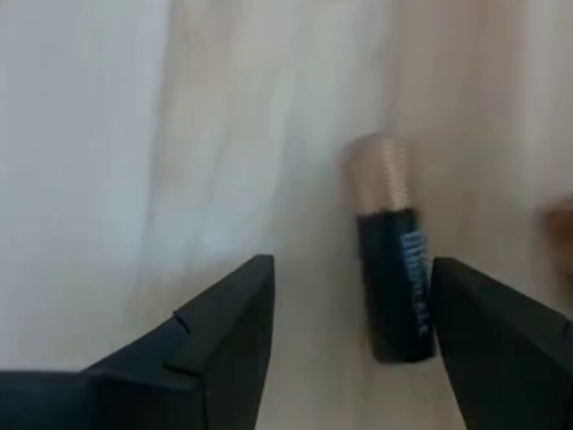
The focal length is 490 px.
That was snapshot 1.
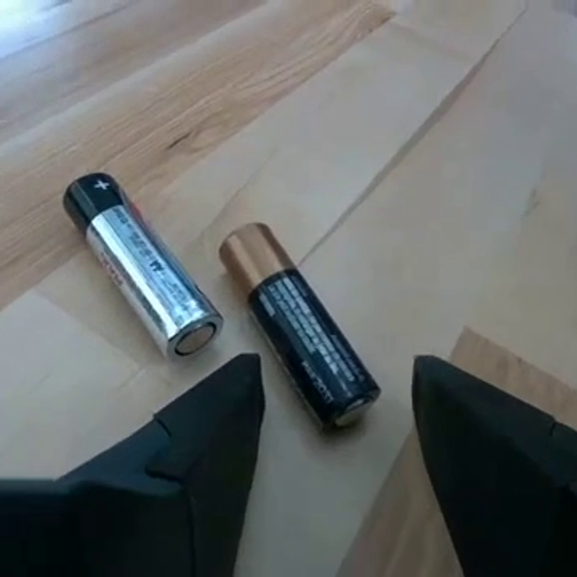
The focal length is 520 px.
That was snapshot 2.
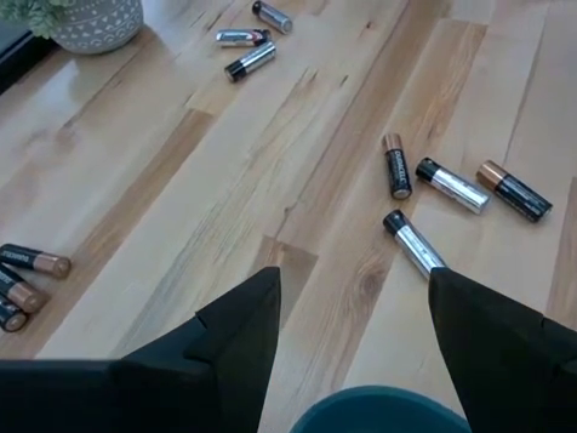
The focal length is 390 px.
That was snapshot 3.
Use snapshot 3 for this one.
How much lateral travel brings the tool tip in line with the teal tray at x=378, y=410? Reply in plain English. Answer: Compared with the fingertips, the teal tray at x=378, y=410 sits off to the side by 1.1 cm right.
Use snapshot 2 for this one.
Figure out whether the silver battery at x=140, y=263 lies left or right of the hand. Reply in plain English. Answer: Horizontally, the silver battery at x=140, y=263 is offset from the gripper to the left.
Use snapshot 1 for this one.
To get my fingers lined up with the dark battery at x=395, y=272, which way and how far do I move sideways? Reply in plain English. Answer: The side offset from the fingertips to the dark battery at x=395, y=272 works out to 0.8 cm right.
